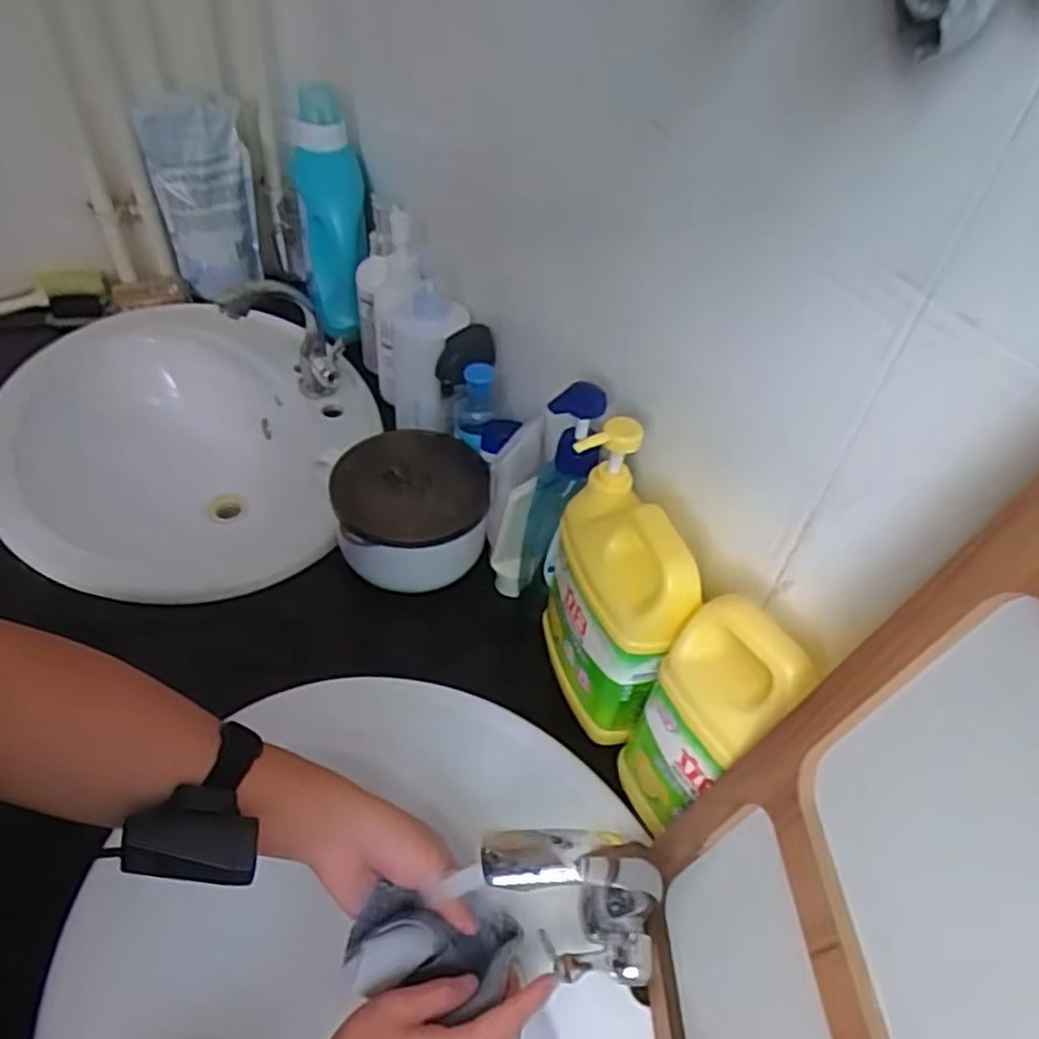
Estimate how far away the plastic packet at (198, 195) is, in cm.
107.7
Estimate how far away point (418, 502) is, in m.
0.732
